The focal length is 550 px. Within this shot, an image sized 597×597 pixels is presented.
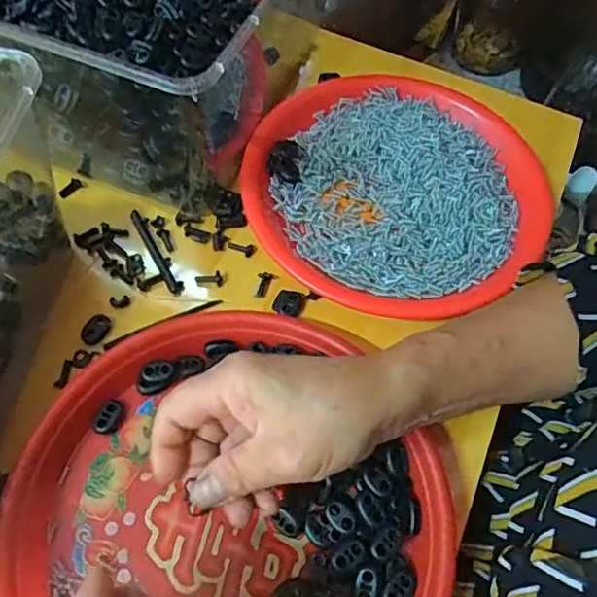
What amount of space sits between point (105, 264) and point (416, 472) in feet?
0.830

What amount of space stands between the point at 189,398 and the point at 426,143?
28.2 cm

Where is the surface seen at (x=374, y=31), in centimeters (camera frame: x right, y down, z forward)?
(17.9, -62.6, 129.5)

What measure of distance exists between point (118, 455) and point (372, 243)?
0.736 feet

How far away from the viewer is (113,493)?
322mm

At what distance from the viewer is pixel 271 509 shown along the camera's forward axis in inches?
10.81

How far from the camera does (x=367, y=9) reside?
1200mm

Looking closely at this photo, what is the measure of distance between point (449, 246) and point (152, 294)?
218mm

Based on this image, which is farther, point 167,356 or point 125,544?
point 167,356

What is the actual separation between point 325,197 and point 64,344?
21.7 cm

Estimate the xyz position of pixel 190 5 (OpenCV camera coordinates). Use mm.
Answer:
(-88, -238, 449)

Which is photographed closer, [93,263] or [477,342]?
[477,342]

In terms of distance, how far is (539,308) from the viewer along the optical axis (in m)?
0.306

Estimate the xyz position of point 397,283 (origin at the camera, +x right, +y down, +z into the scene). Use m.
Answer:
(0.069, -0.011, 0.388)

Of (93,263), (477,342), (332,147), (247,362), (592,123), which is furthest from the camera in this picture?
(592,123)

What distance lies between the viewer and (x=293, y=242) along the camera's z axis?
1.325 feet

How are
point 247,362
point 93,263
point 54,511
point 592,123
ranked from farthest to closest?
point 592,123 → point 93,263 → point 54,511 → point 247,362

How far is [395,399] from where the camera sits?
0.832 feet

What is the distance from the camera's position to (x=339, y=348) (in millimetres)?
349

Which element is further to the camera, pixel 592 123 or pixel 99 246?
pixel 592 123

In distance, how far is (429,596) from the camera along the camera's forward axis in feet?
0.973

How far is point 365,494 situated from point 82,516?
162 mm

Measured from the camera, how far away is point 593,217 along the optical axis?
110.9cm
